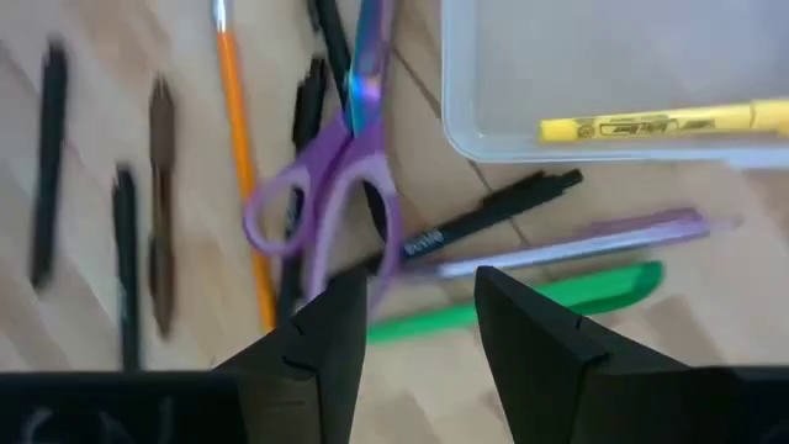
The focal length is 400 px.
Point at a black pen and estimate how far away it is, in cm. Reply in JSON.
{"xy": [56, 63], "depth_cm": 22.2}
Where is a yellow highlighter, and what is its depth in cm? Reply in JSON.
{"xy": [760, 116], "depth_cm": 15.8}
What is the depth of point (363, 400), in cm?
22.0
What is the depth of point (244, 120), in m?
0.208
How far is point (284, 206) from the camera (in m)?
0.211
